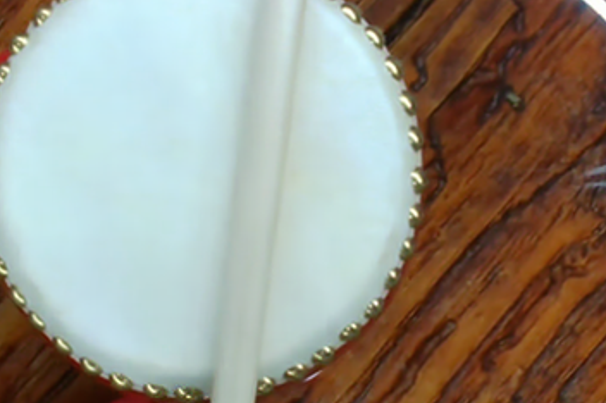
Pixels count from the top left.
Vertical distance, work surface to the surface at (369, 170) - 11.3 cm
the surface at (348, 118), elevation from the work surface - 11.4 cm
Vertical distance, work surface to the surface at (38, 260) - 11.4 cm
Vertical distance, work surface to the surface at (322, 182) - 11.5 cm
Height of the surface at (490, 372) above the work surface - 0.0 cm
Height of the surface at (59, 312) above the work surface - 11.3 cm
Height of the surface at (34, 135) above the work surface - 11.4 cm
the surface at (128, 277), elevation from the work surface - 11.5 cm
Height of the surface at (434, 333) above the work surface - 0.0 cm
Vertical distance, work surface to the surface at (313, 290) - 11.4 cm
